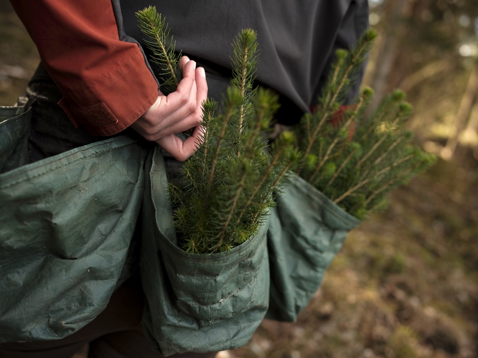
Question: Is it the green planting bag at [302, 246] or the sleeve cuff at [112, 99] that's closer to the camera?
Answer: The sleeve cuff.

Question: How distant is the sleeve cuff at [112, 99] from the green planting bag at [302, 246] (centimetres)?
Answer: 38.1 centimetres.

